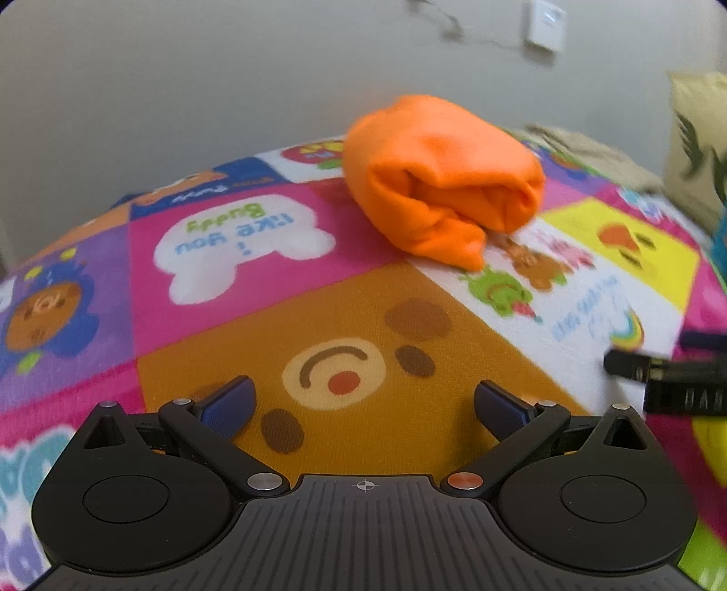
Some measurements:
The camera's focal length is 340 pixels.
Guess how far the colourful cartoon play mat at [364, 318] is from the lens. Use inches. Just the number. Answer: 7.6
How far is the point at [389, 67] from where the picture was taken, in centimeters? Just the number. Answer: 70.7
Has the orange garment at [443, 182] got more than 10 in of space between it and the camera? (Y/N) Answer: N
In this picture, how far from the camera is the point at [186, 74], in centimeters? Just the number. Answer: 60.8
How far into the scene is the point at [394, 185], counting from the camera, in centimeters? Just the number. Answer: 19.5
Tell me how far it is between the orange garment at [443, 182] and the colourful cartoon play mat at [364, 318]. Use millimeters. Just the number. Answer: 98
